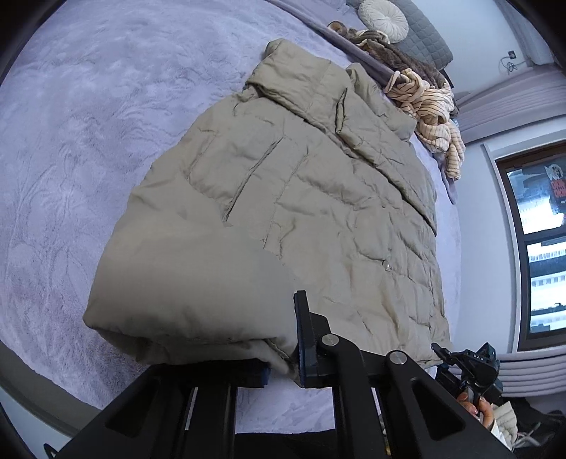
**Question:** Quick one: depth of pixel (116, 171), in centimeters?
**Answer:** ~14.2 cm

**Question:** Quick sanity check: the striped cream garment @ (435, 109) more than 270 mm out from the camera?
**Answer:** Yes

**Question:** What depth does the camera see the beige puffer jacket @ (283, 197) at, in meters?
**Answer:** ~0.218 m

